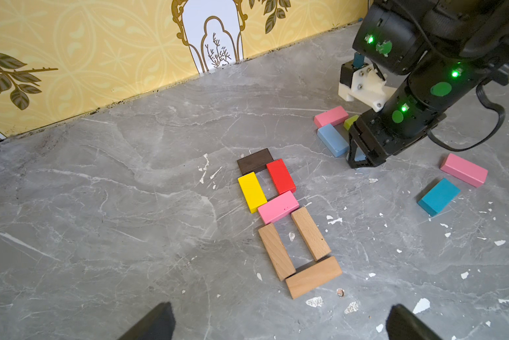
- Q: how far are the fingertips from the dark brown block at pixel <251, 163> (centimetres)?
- roughly 30.5 cm
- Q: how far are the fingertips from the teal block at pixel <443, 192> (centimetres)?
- roughly 35.9 cm
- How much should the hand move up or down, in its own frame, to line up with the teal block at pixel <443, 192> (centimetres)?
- down 6.8 cm
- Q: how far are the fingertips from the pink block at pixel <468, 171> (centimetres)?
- roughly 41.1 cm
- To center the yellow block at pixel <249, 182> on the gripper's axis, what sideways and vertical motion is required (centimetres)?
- left 4.4 cm; down 6.6 cm
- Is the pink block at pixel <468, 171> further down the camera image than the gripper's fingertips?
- no
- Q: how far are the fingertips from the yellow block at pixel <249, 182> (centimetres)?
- roughly 27.9 cm
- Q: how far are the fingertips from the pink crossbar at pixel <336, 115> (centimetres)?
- roughly 39.3 cm
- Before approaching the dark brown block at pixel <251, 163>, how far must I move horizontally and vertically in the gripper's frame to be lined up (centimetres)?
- left 4.3 cm; down 4.6 cm
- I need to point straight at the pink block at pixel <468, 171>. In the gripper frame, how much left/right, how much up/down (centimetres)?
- right 30.9 cm; down 4.7 cm
